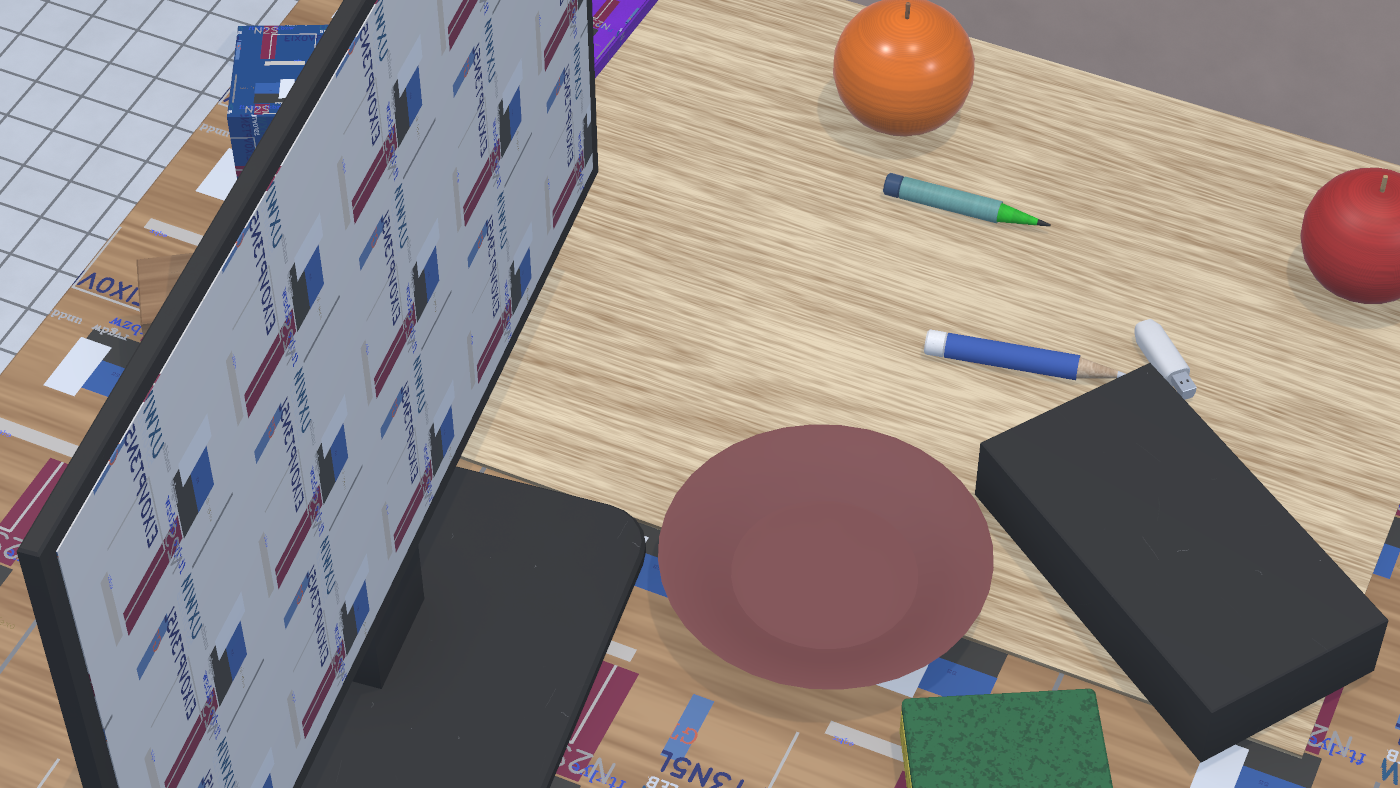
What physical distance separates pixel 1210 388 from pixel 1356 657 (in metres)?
0.19

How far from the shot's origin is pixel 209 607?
1.11 meters

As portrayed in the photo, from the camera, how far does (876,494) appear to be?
1464mm

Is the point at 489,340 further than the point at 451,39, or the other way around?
the point at 489,340

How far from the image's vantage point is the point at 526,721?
137.7 cm

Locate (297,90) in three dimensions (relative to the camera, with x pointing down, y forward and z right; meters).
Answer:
(-0.110, 1.088, -0.146)

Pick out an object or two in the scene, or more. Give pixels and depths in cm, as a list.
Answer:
- plug (1164, 356): 151.7 cm
- plate (825, 557): 144.4 cm

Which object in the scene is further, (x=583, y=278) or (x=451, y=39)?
(x=583, y=278)

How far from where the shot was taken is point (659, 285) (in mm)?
1567

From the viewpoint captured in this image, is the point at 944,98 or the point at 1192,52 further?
the point at 1192,52

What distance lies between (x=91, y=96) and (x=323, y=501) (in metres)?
1.70

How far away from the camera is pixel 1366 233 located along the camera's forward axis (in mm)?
1511

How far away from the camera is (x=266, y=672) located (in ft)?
3.91

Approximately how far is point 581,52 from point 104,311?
1.012 feet

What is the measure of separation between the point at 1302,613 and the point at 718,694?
27.2 centimetres

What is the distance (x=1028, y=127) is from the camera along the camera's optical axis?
1.64m

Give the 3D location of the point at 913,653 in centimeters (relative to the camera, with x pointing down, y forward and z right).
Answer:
(12.1, 139.1, 9.9)

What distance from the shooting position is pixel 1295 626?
1371 mm
